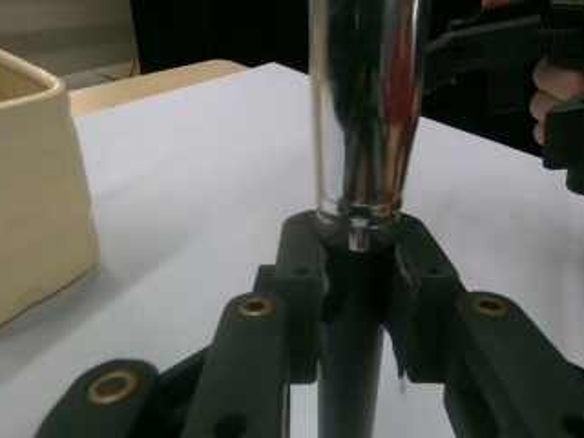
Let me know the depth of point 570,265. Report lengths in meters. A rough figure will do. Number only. 0.30
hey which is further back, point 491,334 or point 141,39 point 141,39
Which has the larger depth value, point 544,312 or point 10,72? point 544,312
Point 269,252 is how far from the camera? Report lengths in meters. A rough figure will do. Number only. 0.27
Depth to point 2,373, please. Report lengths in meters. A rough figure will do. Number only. 0.18
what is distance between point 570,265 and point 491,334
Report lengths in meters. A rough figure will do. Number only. 0.31
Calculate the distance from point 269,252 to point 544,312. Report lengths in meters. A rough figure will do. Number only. 0.19
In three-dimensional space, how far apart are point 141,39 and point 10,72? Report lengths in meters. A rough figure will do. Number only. 1.23
